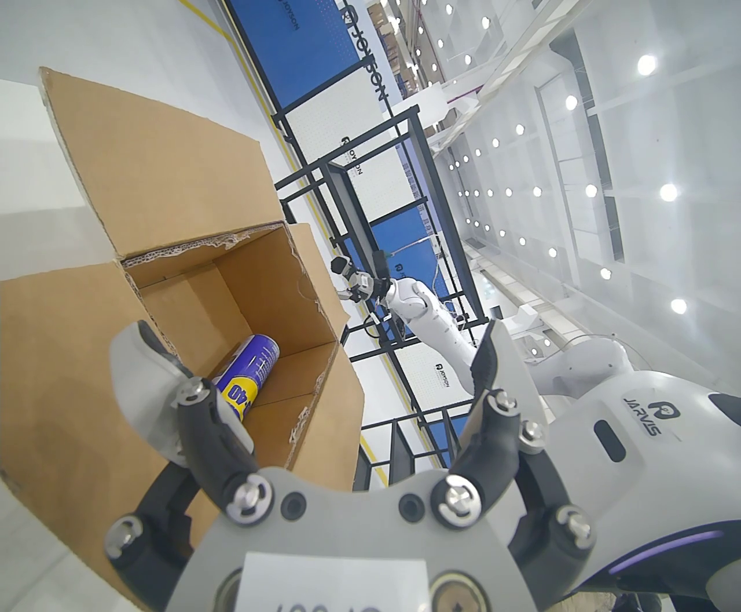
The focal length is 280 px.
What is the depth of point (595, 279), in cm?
446.9
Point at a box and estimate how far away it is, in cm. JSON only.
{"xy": [60, 462], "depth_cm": 10.2}
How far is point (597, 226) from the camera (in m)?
4.162
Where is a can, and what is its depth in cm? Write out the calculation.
Pixel: (240, 381)
Edge pixels: (229, 362), (263, 383)
Size in the image = sqrt((263 - 229)^2 + (383 - 362)^2) = 40 px
Actual size ≈ 5.6 cm
Depth = focal length * actual size / size in the image = 280 * 5.6 / 40 = 39.2 cm
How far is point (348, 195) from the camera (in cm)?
118.9
